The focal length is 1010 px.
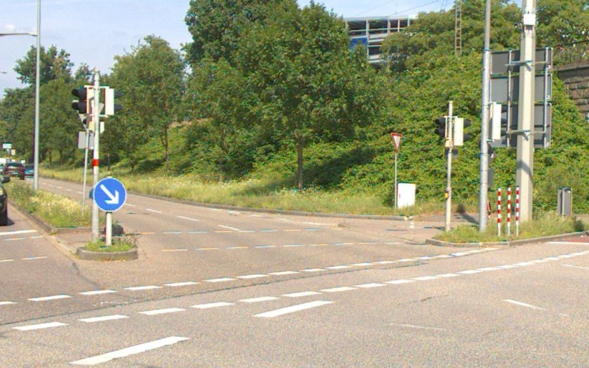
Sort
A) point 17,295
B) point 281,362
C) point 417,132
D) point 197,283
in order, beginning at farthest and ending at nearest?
point 417,132, point 197,283, point 17,295, point 281,362

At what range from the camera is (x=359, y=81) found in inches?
1738

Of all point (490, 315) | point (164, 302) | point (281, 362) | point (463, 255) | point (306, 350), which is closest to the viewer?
point (281, 362)

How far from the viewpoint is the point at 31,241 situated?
22.0 m

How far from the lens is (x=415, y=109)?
50700 mm

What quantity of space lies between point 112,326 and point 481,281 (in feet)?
19.9

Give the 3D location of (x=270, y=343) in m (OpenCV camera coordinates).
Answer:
(-0.22, 1.42, 9.48)

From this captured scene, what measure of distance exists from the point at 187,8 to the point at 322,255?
59.5 metres

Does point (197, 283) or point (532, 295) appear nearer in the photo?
point (532, 295)

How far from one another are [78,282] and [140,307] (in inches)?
119

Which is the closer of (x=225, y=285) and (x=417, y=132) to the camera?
(x=225, y=285)

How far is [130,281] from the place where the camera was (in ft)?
48.4

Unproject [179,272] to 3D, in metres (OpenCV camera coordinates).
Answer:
(-1.78, 1.31, 15.97)

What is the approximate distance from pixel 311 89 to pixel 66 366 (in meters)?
35.5

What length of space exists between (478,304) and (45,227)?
16.1 metres

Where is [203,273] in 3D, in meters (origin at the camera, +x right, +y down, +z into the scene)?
(-1.39, 1.31, 15.77)

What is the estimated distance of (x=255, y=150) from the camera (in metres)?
62.9

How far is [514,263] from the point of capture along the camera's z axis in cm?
1725

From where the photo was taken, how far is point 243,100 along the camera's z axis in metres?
44.2

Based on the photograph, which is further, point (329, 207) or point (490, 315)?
point (329, 207)

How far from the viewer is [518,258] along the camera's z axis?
1859 cm

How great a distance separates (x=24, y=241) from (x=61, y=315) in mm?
11158

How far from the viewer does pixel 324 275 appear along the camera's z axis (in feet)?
50.2
